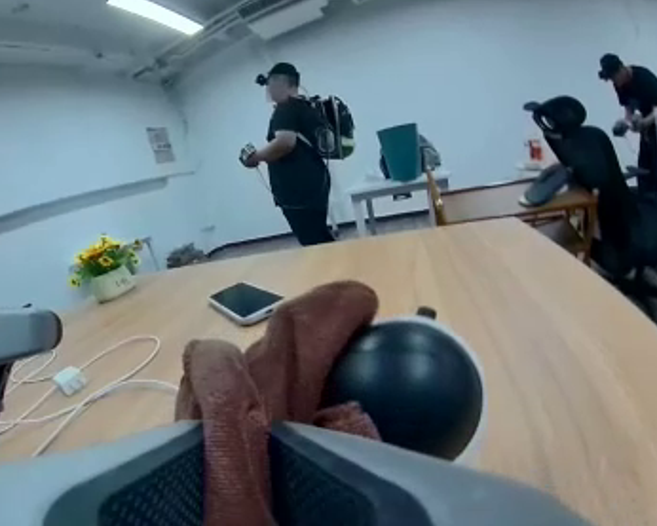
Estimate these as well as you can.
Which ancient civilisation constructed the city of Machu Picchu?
The Inca civilisation
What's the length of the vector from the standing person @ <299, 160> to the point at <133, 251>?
1.22 m
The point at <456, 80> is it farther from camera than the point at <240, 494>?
yes
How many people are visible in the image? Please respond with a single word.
Two
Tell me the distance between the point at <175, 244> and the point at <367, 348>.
4.07 m
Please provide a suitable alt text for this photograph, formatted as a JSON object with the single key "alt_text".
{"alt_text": "A gripper holds a brown cloth over a wooden table, with people in dark clothing standing in the background."}
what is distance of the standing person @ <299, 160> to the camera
1.71 m
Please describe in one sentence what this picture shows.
The picture shows a brown cloth at a gripper above a light wooden table that holds a phone, a white cable and a pot of yellow flowers, while people in dark clothing stand in the room beyond.
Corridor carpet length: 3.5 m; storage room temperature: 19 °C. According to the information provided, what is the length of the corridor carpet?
3.5 m
